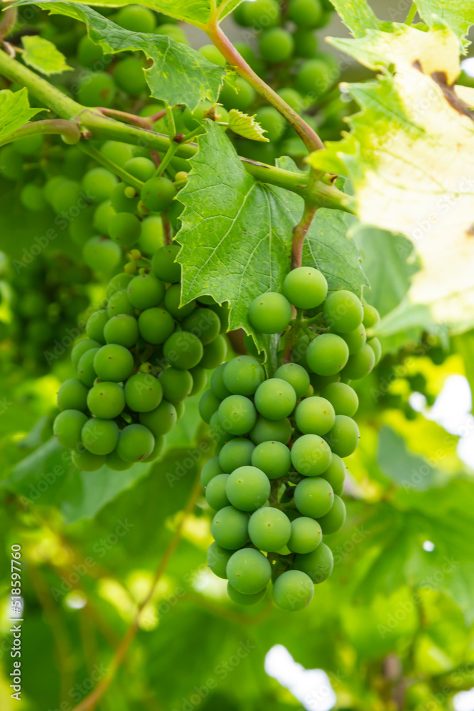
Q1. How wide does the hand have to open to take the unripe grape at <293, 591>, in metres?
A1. 0.014 metres

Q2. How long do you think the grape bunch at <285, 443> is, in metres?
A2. 0.120 metres

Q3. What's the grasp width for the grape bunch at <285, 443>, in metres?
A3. 0.055 metres

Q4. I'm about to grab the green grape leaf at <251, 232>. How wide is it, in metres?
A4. 0.077 metres

